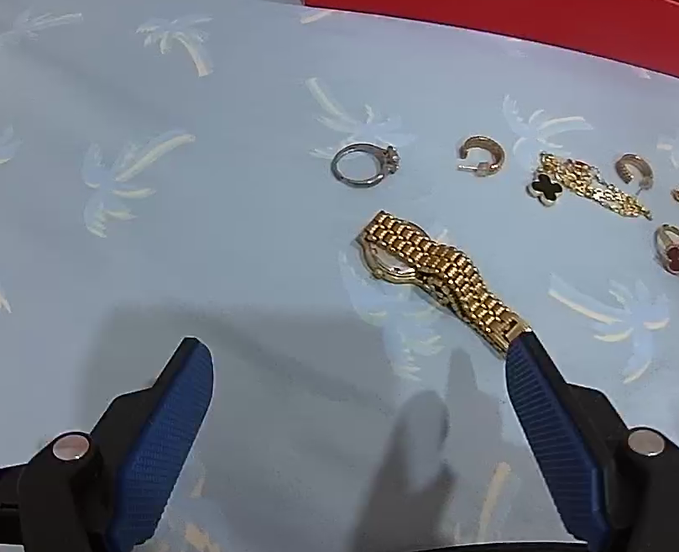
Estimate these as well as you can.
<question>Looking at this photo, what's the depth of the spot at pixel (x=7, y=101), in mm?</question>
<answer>The camera is 190 mm from the spot at pixel (x=7, y=101).</answer>
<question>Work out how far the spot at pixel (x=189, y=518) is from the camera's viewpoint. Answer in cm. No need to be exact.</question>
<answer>The depth is 13 cm.</answer>
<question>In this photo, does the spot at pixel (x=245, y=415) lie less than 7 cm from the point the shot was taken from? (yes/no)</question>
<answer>no</answer>
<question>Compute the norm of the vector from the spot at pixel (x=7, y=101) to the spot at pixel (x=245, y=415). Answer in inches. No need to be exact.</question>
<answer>Estimated: 7 in.</answer>
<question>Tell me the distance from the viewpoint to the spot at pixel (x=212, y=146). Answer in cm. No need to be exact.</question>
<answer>Maybe 19 cm.</answer>
